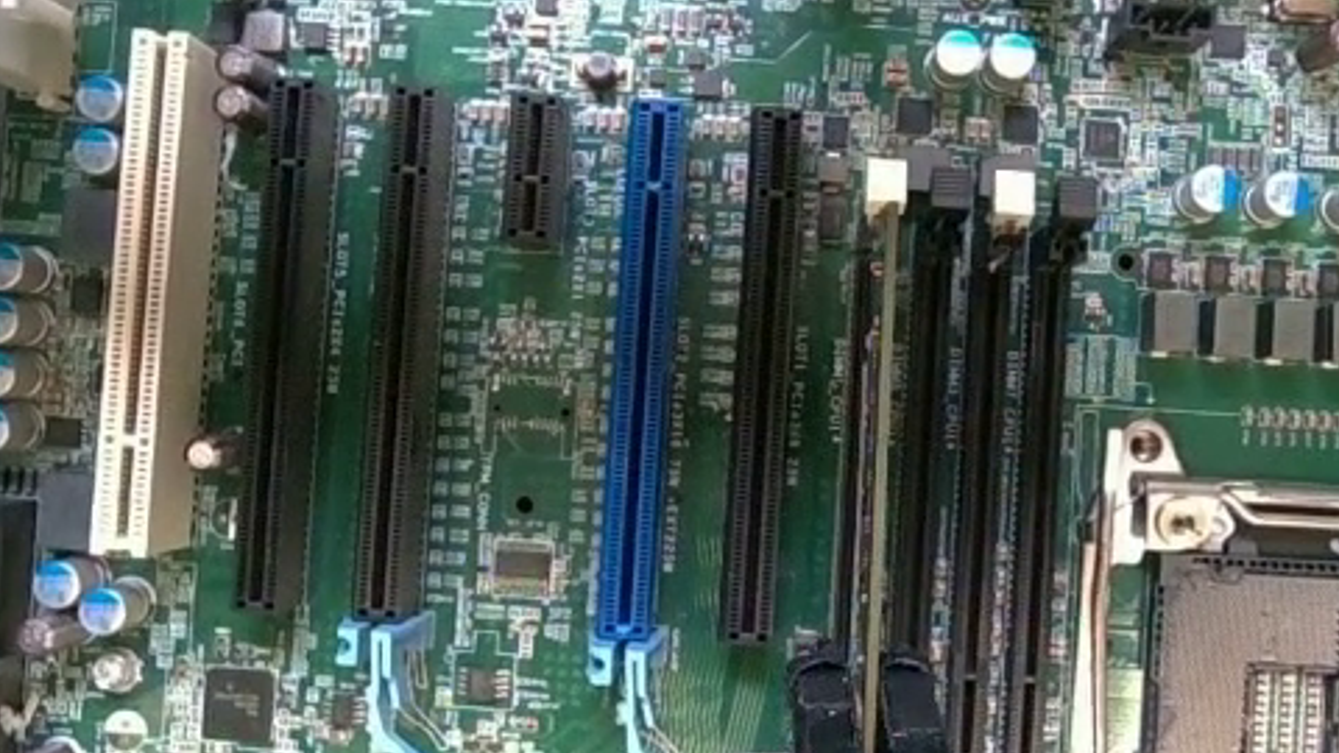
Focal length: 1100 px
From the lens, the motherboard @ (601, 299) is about 19.3 centimeters away.
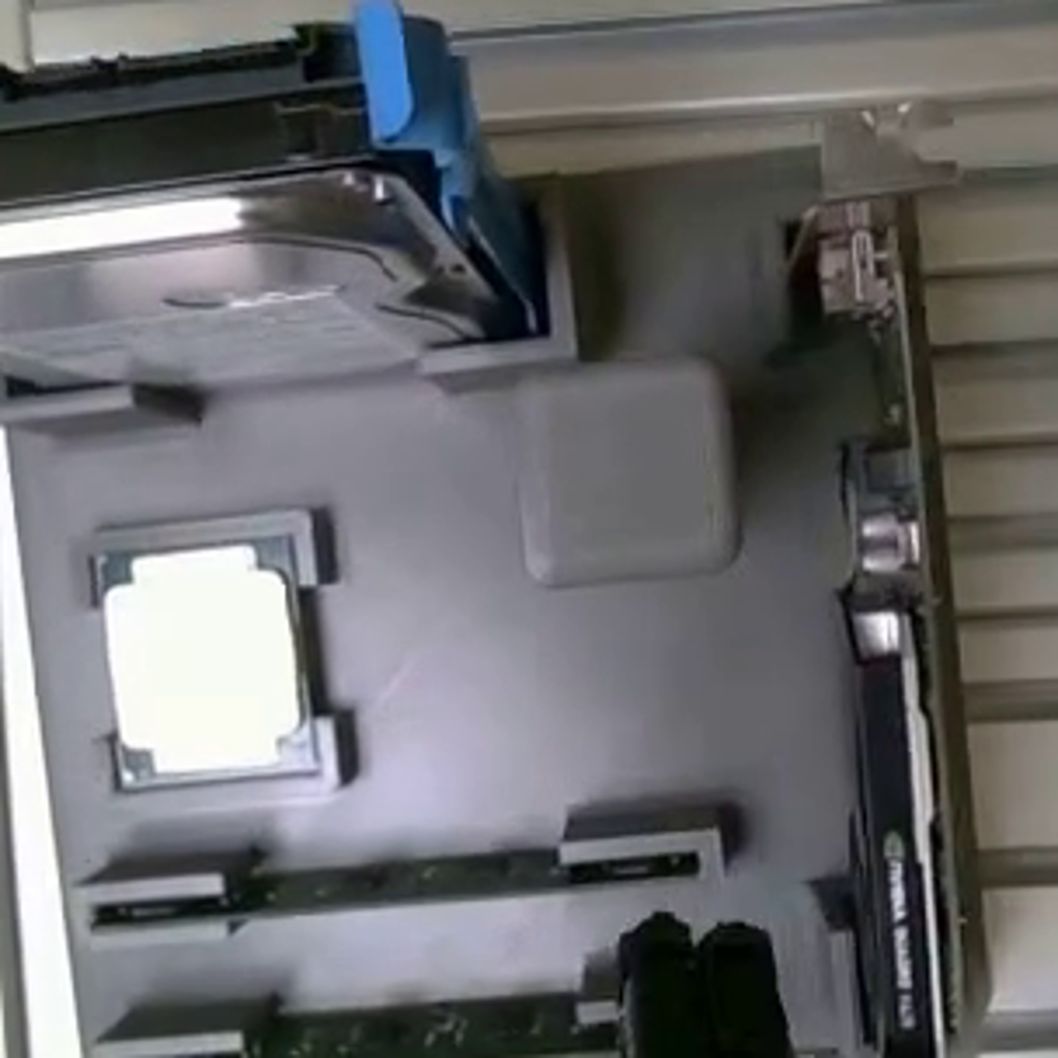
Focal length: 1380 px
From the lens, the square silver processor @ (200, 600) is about 30.9 centimeters away.
